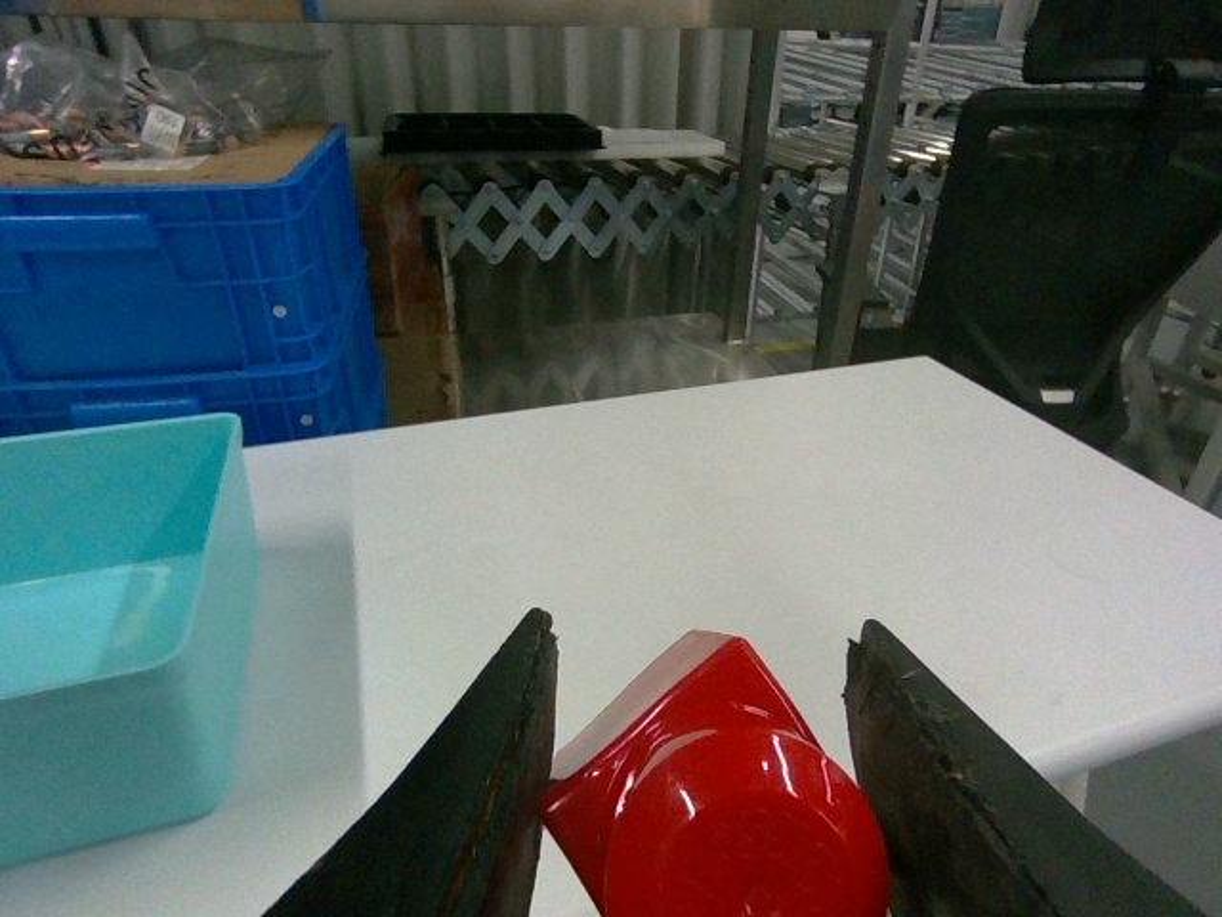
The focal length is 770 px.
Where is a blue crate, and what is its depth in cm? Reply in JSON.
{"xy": [125, 277], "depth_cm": 62.5}
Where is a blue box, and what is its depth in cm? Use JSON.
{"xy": [128, 553], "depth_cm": 50.3}
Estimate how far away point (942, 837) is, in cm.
7.4
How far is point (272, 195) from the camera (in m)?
0.618
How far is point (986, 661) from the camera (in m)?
0.485
